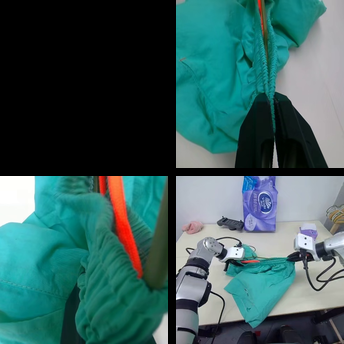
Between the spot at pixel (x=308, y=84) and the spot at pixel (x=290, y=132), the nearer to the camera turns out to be the spot at pixel (x=290, y=132).
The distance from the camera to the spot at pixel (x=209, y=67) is 7.6 inches.
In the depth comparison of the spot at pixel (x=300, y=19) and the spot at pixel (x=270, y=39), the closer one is the spot at pixel (x=270, y=39).
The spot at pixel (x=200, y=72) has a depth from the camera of 7.2 inches.
